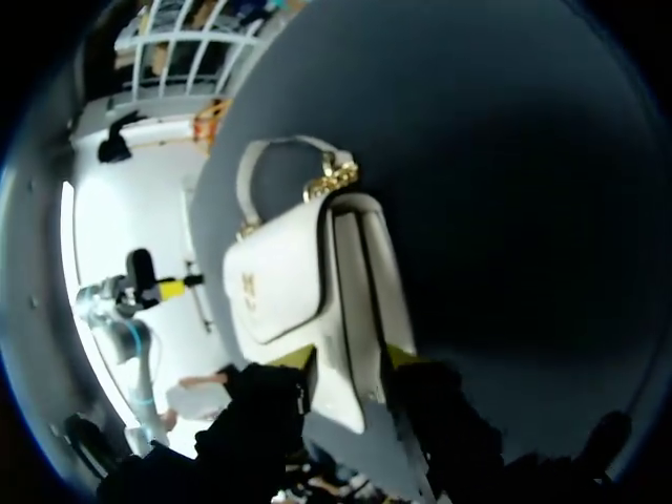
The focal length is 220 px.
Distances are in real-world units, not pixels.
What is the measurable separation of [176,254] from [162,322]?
801mm

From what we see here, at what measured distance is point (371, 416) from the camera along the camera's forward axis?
190 mm

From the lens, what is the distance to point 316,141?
0.153 metres

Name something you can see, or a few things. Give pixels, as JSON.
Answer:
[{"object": "handbag", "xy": [284, 273]}]

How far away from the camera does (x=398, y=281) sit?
0.409 feet

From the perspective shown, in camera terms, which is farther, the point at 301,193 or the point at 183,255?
the point at 183,255

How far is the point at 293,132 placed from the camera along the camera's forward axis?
0.575 feet

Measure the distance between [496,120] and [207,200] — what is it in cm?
59.1

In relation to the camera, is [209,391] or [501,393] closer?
[501,393]

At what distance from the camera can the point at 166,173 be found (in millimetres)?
1911

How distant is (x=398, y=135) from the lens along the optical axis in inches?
4.37

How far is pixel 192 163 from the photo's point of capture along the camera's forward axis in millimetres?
2197

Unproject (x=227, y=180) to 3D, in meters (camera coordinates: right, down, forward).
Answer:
(-0.207, -0.140, 0.328)

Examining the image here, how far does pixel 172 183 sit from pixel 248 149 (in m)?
2.792

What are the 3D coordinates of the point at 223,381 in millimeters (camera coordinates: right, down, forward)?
(-1227, 1189, 1731)

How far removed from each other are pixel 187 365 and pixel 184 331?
42.4 centimetres

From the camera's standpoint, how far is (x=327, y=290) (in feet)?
0.378

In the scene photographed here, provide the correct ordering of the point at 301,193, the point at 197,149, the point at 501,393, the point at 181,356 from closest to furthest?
the point at 501,393 → the point at 301,193 → the point at 181,356 → the point at 197,149
